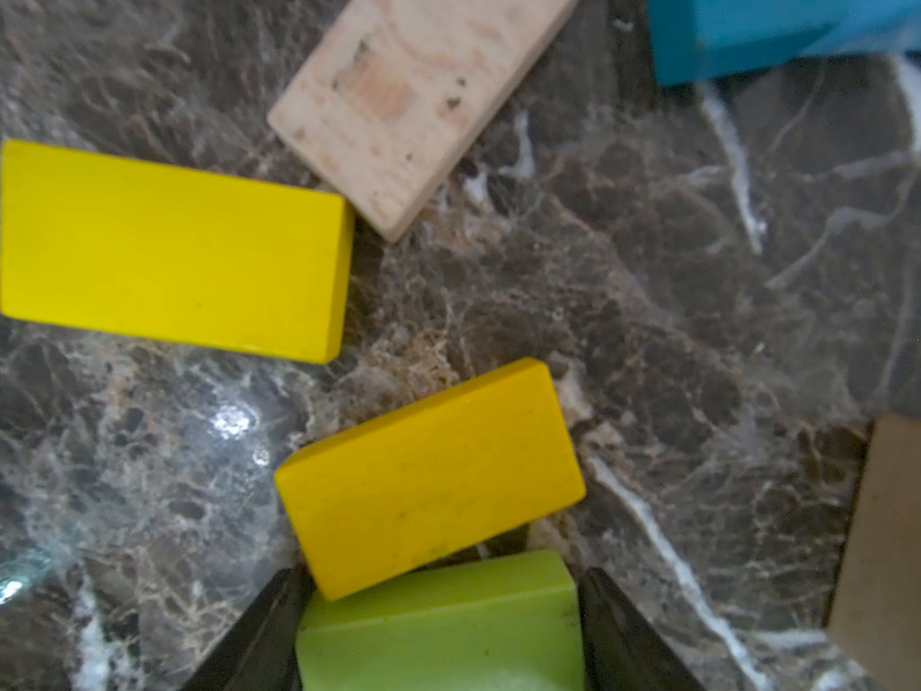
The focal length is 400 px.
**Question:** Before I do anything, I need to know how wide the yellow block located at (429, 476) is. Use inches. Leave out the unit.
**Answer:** 1.2

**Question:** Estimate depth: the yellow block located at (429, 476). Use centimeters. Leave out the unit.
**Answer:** 8.3

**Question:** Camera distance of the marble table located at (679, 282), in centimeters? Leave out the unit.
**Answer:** 9.4

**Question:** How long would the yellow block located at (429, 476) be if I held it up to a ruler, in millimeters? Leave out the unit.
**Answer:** 59

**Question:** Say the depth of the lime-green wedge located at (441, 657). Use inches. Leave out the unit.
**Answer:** 3.2

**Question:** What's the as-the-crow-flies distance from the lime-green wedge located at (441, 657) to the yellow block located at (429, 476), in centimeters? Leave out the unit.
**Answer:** 3.5

